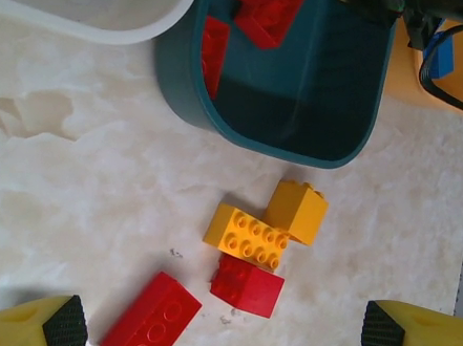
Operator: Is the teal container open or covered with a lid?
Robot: Open, no lid
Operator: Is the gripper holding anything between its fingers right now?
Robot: No, there is nothing between its fingers.
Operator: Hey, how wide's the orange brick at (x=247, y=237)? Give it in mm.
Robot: ~31 millimeters.
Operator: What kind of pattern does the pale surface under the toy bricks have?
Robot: Blotchy, marble-like cream and beige
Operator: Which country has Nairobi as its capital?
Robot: Kenya
